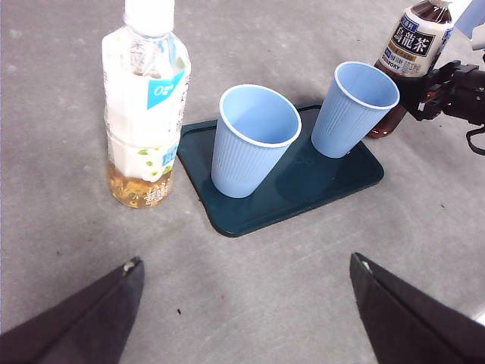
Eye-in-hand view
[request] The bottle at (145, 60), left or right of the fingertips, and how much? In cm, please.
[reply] 7 cm left
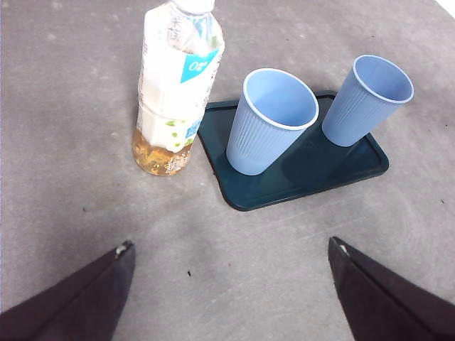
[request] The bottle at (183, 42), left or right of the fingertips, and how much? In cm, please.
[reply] 4 cm left
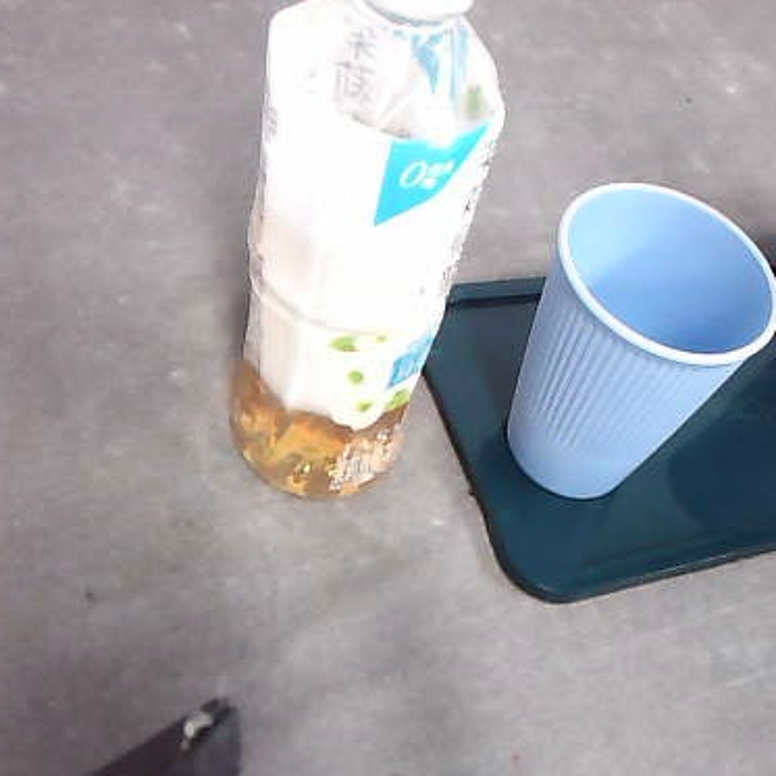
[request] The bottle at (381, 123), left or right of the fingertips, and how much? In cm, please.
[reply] 4 cm left
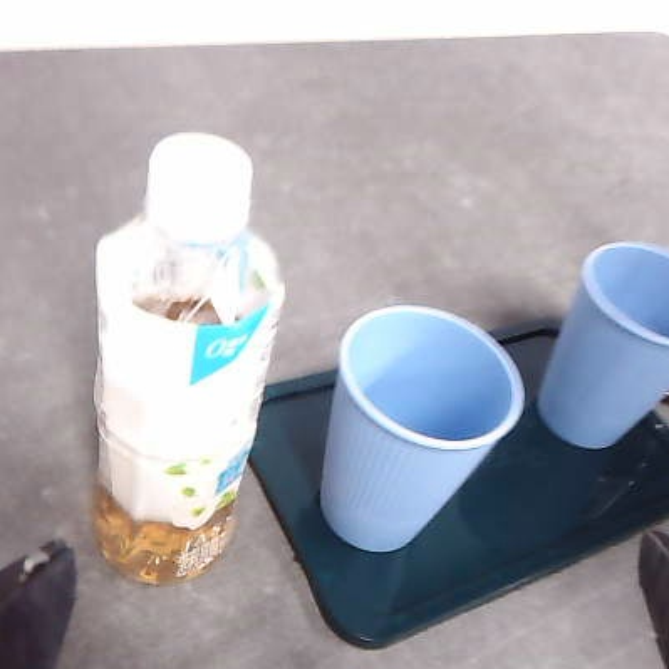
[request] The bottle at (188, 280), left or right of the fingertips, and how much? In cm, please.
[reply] 6 cm left
